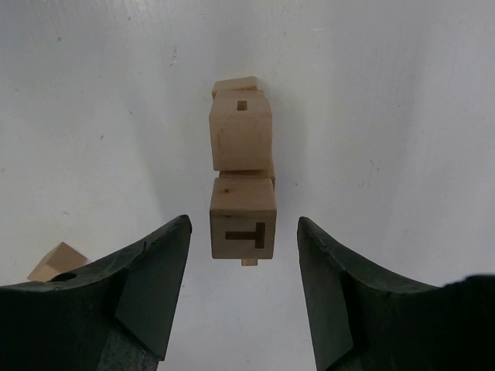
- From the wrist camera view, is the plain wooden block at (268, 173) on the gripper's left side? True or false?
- False.
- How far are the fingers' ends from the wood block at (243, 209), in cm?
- Approx. 1.5 cm.
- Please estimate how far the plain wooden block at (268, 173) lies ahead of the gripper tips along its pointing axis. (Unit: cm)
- Approx. 2.6 cm.
